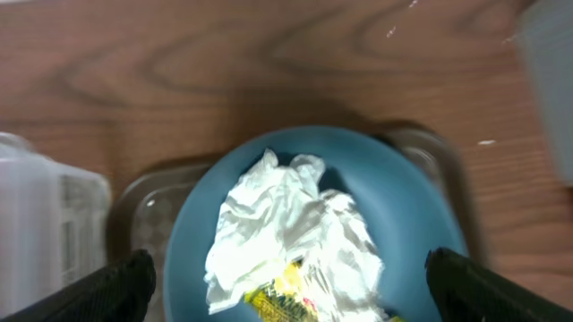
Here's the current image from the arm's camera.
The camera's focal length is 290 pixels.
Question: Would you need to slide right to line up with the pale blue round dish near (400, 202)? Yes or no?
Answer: Yes.

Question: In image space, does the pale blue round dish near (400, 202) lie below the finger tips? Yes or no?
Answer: No.

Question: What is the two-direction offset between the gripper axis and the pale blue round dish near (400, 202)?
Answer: Right 88 mm / down 56 mm.

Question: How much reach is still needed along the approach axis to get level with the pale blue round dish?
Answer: About 119 mm.

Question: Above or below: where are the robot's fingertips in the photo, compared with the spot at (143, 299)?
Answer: Above.

